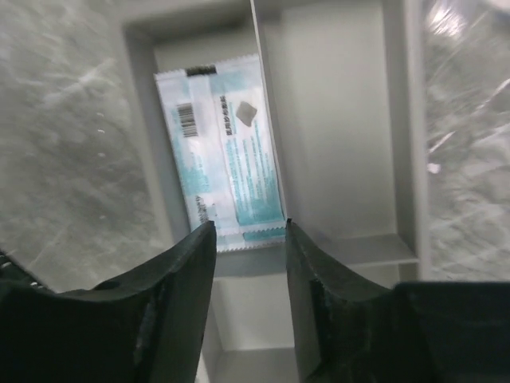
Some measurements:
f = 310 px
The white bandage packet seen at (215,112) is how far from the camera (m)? 0.180 meters
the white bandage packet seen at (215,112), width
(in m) 0.058 meters
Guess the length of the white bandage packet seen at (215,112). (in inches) 4.2 inches
